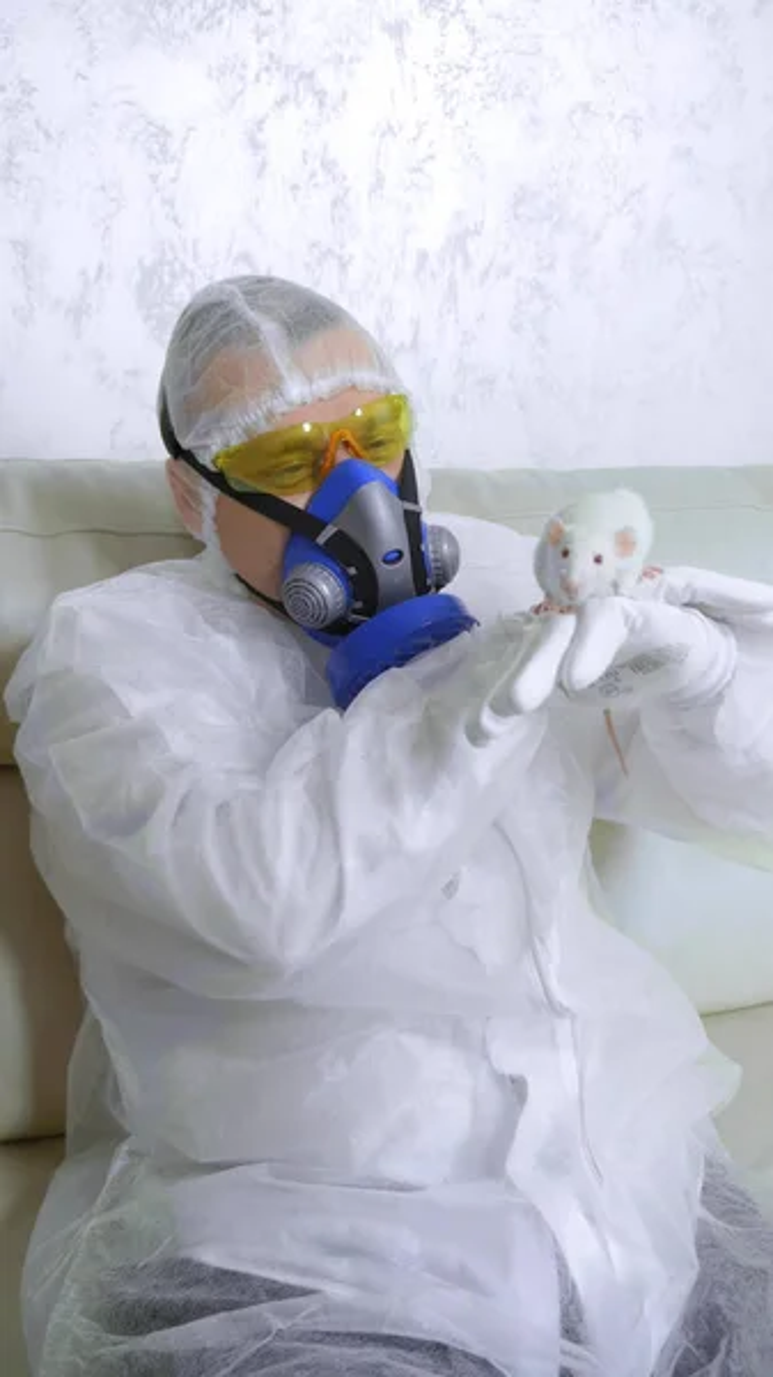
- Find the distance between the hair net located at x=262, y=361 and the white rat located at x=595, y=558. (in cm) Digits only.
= 35.7
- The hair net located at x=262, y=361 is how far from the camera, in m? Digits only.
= 1.782
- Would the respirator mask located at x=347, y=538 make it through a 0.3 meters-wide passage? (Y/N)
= Y
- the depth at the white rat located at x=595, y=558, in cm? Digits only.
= 155.1
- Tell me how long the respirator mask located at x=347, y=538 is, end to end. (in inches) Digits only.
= 10.2
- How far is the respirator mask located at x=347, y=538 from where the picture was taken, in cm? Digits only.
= 175.1
